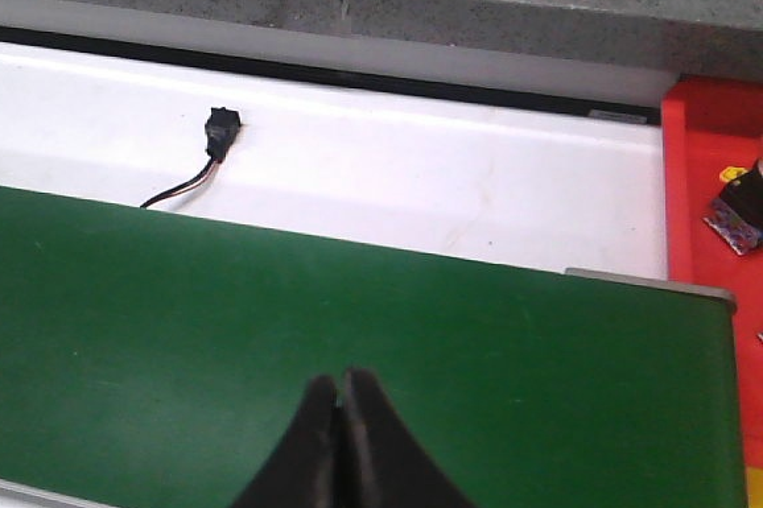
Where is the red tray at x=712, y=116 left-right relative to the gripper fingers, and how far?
Just about 9.5 inches to the right.
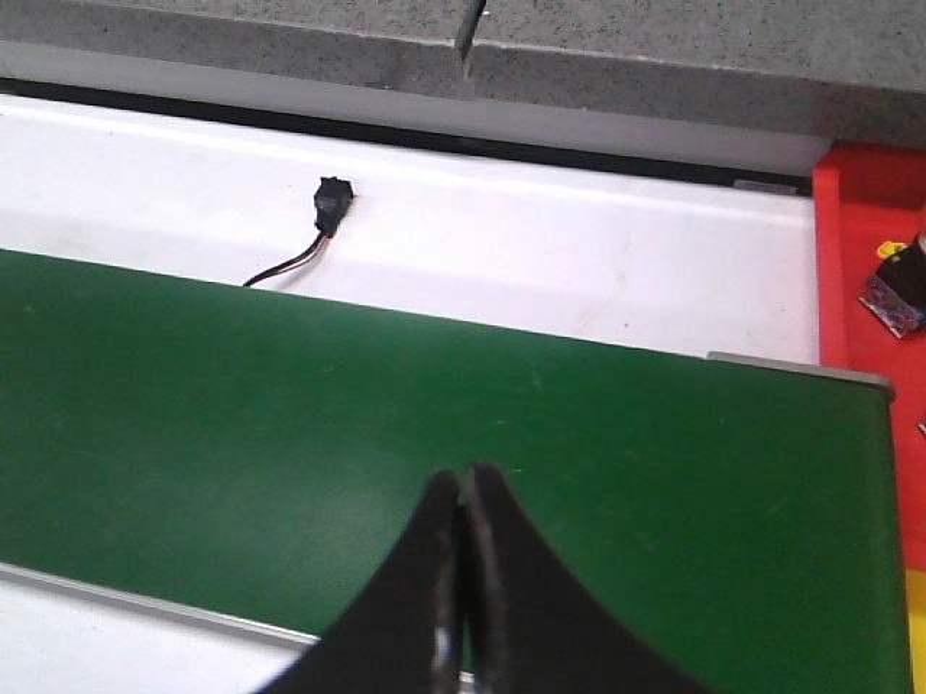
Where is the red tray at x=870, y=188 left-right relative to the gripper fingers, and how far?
Just about 9.5 inches to the right.
